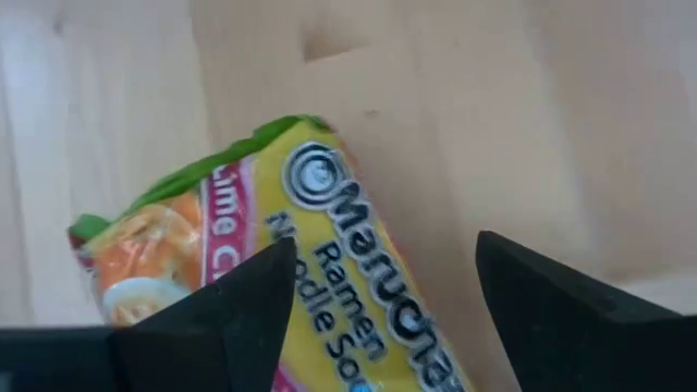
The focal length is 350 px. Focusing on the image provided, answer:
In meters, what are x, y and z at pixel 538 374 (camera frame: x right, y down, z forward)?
(0.041, 0.039, 0.076)

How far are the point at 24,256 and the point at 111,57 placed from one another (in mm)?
92

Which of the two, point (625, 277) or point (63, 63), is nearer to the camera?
point (625, 277)

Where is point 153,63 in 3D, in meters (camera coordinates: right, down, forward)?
(-0.083, -0.056, 0.151)

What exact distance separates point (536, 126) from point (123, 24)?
7.02 inches

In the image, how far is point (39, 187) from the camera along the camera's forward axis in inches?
5.87

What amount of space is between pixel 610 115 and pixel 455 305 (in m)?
0.089

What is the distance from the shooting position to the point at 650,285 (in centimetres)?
12.1

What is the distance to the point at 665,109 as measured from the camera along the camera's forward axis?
0.127 m

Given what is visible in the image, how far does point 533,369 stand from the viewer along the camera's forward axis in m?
0.078

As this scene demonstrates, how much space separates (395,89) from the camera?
5.44 inches

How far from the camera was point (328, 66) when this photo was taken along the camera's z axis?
143mm

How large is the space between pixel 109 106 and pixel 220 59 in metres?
0.052

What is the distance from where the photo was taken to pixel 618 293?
0.068 meters

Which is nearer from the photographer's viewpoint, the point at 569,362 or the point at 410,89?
the point at 569,362

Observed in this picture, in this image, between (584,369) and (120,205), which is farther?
(120,205)

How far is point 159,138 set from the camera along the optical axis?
5.74 inches

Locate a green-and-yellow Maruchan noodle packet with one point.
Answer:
(340, 285)
